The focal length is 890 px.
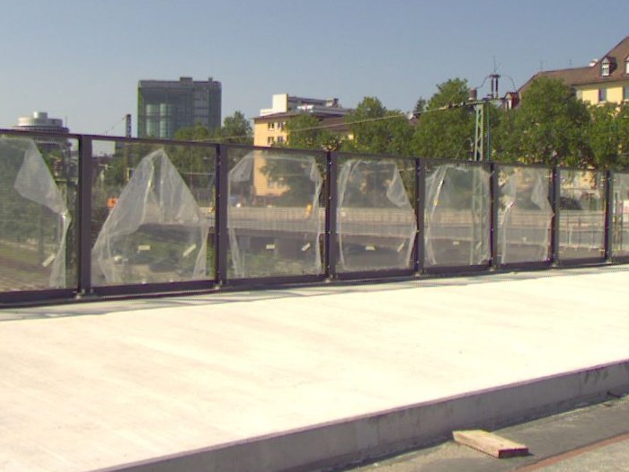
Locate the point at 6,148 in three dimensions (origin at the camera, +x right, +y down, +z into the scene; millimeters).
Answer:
(-3404, -924, 9604)

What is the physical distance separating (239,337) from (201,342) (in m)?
0.39

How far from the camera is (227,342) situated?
7.69 m

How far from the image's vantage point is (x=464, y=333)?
8.71 meters

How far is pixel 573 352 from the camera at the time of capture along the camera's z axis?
26.3 feet

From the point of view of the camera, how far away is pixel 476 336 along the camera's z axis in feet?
28.1

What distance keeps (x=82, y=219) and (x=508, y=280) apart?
659cm

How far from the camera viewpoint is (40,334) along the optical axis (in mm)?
7679

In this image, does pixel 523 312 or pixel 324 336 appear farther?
pixel 523 312

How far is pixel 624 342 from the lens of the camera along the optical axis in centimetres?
870

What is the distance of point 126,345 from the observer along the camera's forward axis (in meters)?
7.34

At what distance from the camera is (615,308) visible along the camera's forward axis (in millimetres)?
11040

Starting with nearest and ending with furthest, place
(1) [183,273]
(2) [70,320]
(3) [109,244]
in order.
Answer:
1. (2) [70,320]
2. (3) [109,244]
3. (1) [183,273]

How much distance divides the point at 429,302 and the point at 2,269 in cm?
490

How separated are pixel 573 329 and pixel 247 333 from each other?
347 centimetres

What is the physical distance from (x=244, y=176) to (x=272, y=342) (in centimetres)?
423

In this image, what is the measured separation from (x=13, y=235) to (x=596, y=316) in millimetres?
6491

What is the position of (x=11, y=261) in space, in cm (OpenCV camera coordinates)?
(-335, 27, 964)

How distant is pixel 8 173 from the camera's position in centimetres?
943

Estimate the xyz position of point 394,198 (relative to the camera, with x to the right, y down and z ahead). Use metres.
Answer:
(1.19, -0.56, 13.75)

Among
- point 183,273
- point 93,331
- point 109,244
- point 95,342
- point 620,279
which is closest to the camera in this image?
point 95,342

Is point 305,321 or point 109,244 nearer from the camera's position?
point 305,321

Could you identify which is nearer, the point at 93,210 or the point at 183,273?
the point at 93,210
